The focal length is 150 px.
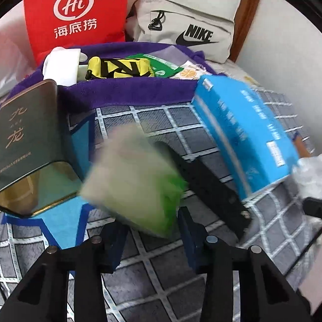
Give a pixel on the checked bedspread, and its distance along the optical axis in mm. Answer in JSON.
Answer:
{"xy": [176, 119], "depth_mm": 192}

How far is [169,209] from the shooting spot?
109 mm

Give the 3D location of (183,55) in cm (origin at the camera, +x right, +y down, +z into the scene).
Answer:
(5.3, -23.8, 27.7)

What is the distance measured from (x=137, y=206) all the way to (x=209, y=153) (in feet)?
0.39

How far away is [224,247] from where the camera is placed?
0.215 ft

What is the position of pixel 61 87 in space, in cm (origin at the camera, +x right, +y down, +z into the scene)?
(-11.4, -9.0, 13.5)

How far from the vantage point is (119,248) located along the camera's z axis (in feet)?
0.26

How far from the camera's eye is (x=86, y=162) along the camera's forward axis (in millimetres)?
140

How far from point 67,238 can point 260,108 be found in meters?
0.25

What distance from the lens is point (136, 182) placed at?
9.3 centimetres

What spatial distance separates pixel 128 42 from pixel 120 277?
0.40m

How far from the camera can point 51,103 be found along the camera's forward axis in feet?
0.32

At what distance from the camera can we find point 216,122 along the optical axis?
0.553 ft

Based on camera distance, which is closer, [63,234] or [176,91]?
[63,234]

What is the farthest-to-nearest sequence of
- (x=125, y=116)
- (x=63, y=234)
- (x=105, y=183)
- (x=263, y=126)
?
(x=125, y=116) > (x=263, y=126) > (x=63, y=234) > (x=105, y=183)

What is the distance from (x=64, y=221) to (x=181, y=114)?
0.18 meters

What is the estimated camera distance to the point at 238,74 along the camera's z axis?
373mm

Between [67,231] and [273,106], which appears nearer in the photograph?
[67,231]
